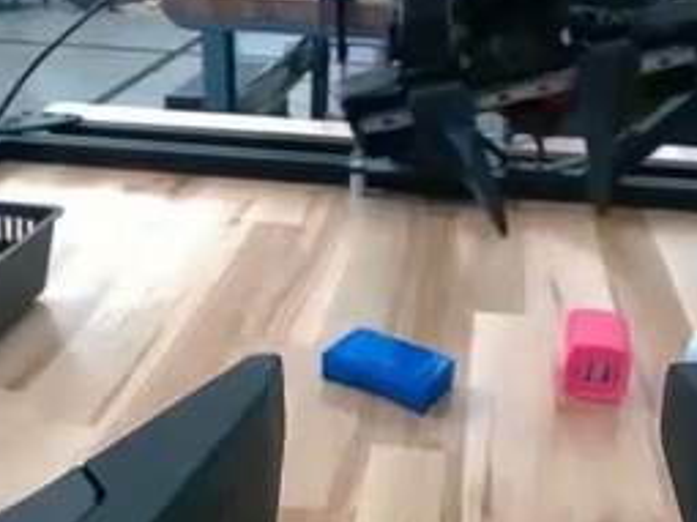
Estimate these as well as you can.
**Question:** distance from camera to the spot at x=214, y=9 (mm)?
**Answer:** ~1660 mm.

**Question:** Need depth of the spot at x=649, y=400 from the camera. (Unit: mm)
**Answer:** ~453 mm.

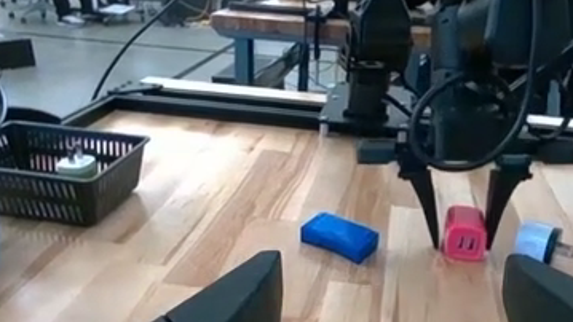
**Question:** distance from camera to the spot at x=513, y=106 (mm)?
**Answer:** ~391 mm.

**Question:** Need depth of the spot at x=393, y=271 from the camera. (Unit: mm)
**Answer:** ~419 mm.

